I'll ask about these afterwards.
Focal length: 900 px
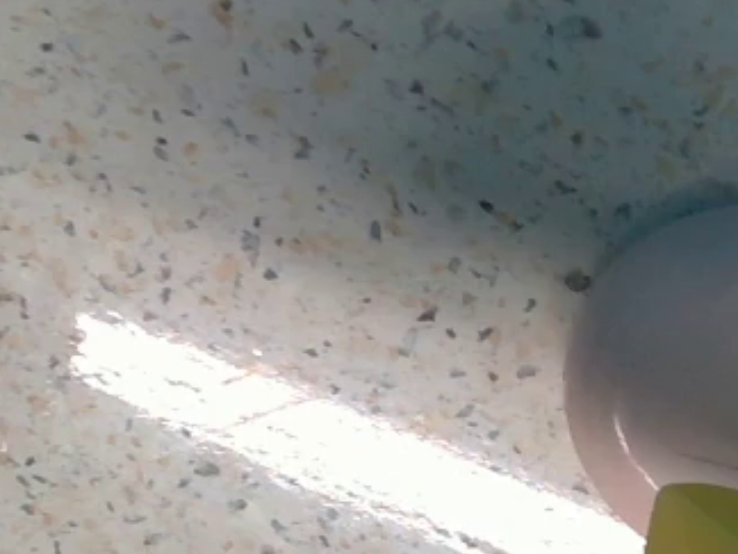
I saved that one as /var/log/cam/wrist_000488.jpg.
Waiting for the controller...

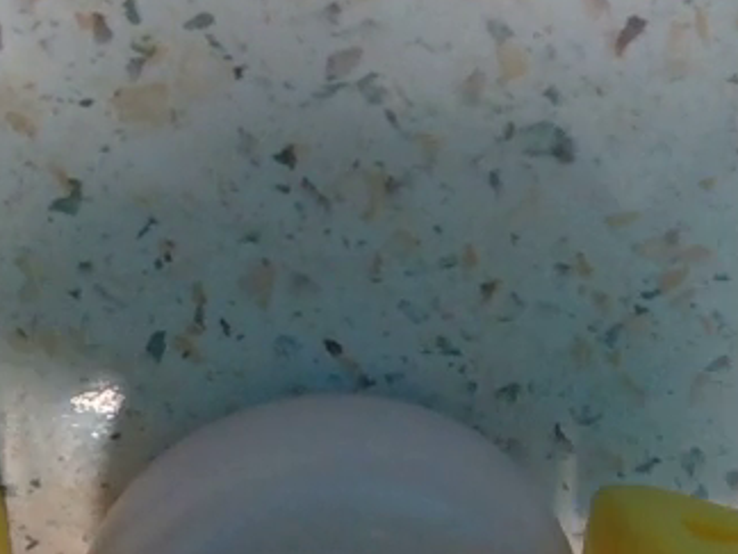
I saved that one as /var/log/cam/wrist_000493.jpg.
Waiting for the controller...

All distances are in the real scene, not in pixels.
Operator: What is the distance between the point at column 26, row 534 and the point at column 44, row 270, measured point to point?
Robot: 3.1cm
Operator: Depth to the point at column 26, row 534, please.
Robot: 9.4cm
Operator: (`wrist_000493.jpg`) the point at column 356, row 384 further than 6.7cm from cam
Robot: yes
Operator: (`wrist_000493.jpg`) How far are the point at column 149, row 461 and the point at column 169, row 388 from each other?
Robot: 0.9cm
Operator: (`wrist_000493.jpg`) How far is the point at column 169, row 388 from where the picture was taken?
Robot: 8.9cm
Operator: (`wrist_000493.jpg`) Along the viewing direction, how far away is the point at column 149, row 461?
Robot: 9.2cm
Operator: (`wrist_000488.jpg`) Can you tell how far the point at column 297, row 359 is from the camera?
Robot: 14.8cm
